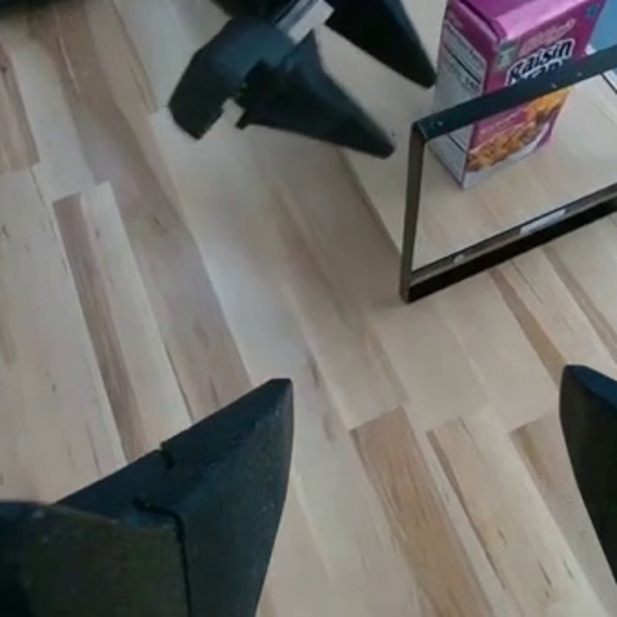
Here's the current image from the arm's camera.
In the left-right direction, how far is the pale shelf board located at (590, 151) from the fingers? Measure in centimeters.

I'd say 13.5 cm right.

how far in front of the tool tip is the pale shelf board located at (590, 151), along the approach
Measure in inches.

12.2 in from the fingertips.

